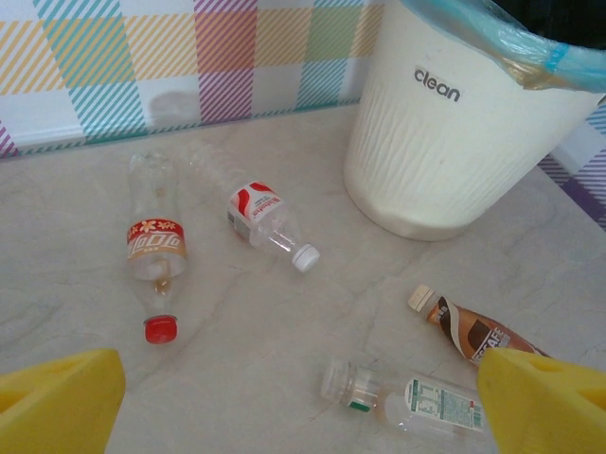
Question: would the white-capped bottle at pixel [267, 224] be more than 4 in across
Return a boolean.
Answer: False

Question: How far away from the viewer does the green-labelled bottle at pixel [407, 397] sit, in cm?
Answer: 34.5 cm.

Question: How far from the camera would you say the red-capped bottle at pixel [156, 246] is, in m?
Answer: 0.390 m.

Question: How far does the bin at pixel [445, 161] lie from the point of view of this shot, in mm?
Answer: 390 mm.

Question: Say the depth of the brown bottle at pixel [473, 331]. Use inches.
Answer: 16.0 in.

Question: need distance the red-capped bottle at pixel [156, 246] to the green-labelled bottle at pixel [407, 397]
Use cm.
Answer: 29.0 cm.

